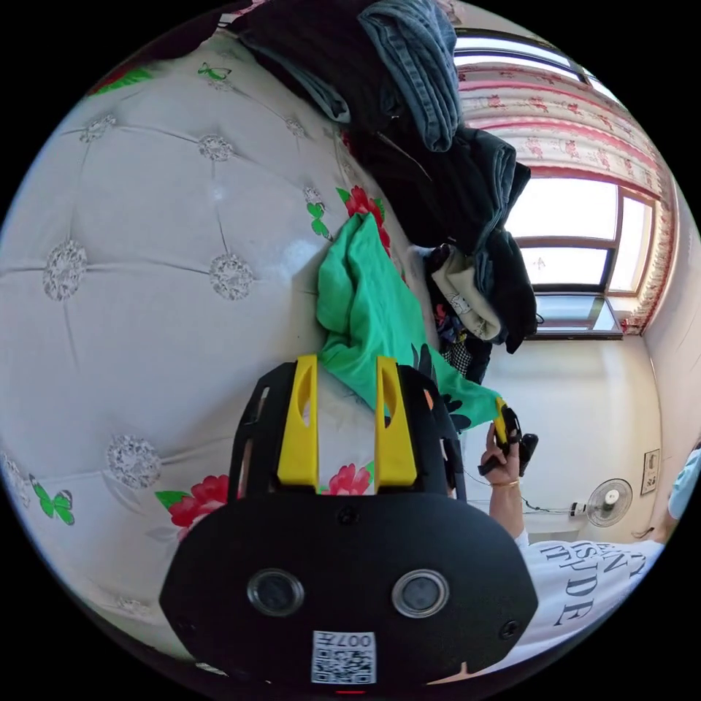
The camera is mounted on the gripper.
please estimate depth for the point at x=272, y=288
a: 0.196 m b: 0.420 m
a: 0.196 m
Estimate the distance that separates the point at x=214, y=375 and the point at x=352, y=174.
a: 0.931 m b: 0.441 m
b: 0.441 m
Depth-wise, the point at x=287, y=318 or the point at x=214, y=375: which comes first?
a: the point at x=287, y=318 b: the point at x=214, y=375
b: the point at x=214, y=375
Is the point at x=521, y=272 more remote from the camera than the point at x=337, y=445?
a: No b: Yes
b: Yes
